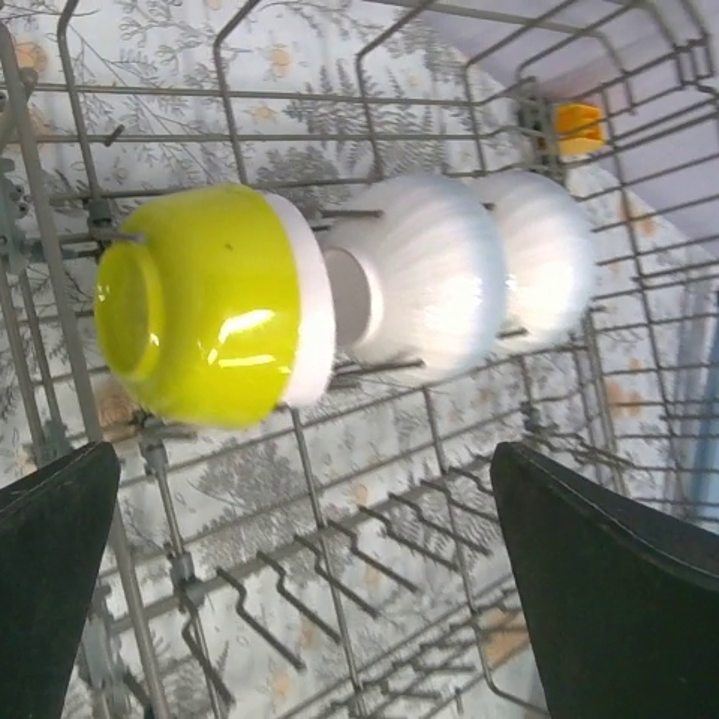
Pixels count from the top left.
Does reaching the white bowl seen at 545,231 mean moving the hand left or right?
right
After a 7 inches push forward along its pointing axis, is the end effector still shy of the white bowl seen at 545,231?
Yep
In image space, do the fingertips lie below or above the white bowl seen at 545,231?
Below
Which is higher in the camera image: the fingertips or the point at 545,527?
The fingertips
